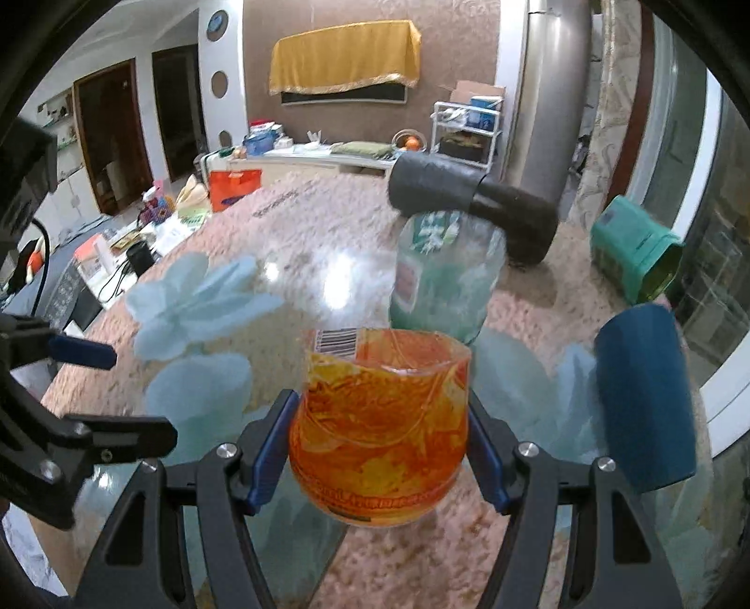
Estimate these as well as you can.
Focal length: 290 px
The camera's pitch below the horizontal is 44 deg.
